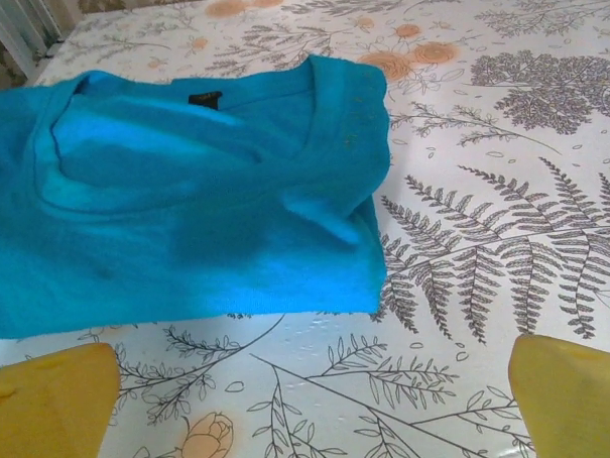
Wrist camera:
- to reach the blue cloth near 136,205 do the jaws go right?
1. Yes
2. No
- 2. No
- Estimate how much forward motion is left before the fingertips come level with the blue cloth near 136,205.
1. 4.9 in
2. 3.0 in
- 2. 3.0 in
